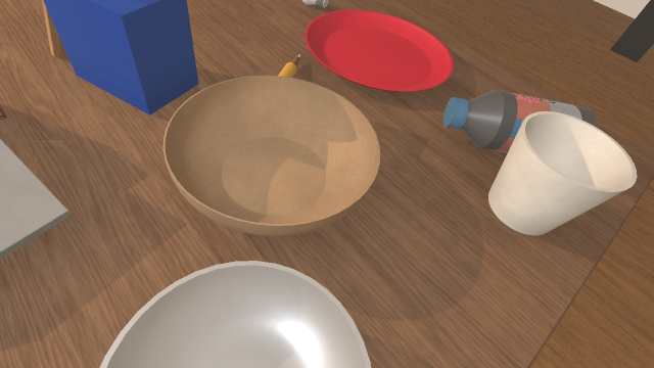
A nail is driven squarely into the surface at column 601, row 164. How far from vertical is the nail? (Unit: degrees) 80
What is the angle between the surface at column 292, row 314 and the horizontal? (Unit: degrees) 41
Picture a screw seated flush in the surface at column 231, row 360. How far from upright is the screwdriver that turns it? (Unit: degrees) 0
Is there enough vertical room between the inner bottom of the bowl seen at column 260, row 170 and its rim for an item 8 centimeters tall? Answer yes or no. no
